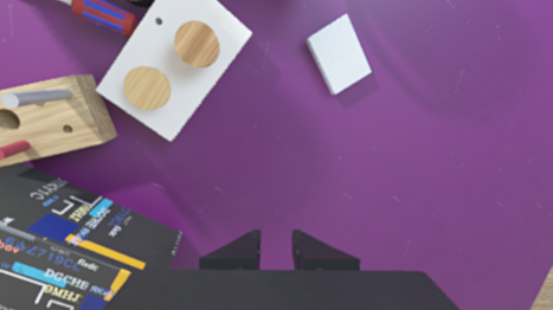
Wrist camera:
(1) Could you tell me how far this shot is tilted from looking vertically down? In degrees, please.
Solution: 19
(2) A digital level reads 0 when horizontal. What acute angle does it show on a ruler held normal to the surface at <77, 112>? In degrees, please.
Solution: 90
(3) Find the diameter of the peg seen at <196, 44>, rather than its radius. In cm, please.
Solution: 3
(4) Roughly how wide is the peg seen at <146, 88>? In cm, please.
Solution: 3
